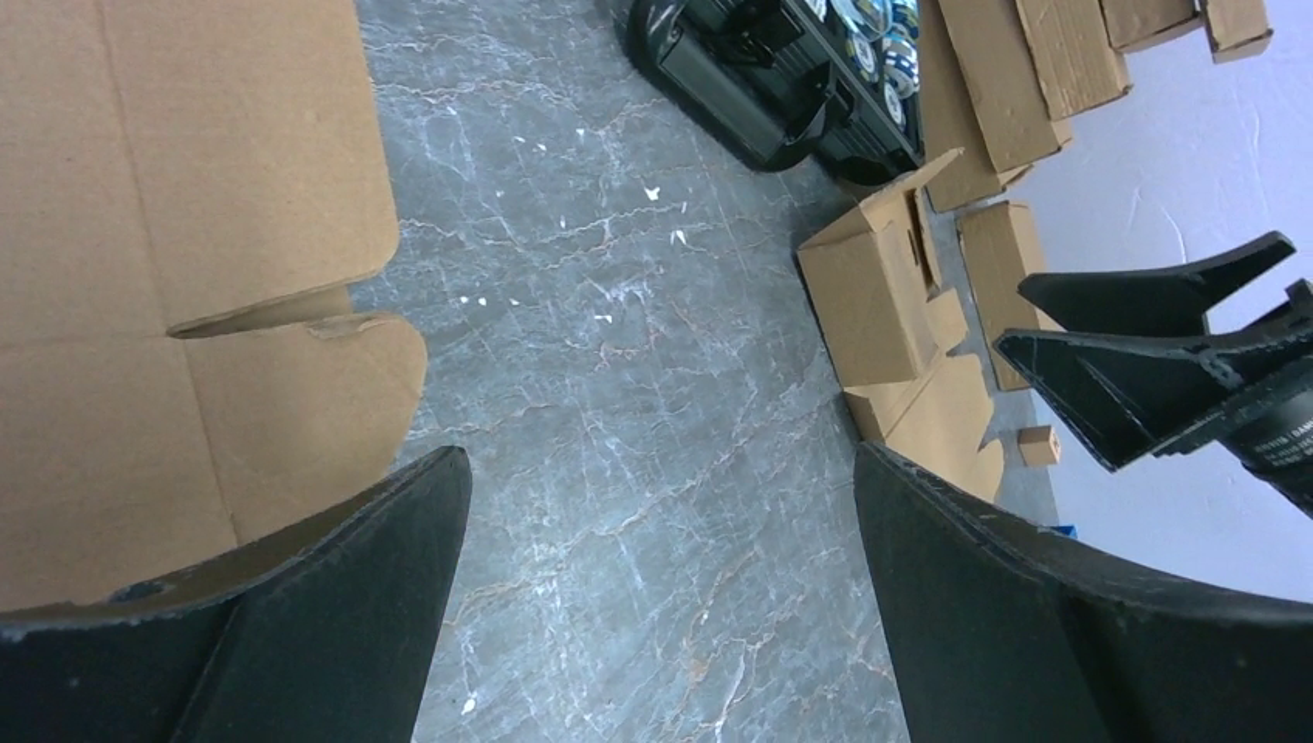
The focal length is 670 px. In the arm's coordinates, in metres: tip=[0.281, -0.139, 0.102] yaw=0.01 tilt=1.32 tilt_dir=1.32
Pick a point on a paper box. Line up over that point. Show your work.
Paper box: at (867, 256)
Where the gripper would land: (446, 502)
Error right in the picture ≈ 0.217 m
Error up in the picture ≈ 0.154 m
Picture right, in the arm's axes = (cos(yaw), sin(yaw)) = (cos(0.01), sin(0.01)) = (1.000, 0.010)
Picture up, in the arm's axes = (-sin(yaw), cos(yaw)) = (-0.010, 1.000)
Move = error right · picture right + error up · picture up = 0.217 · (1.000, 0.010) + 0.154 · (-0.010, 1.000) = (0.215, 0.156) m
Target = tip + move = (0.281, -0.139) + (0.215, 0.156) = (0.496, 0.017) m
Distance to move = √(0.215² + 0.156²) = 0.266 m
Already lined up (within 0.02 m)? 0.266 ≥ 0.02, so no
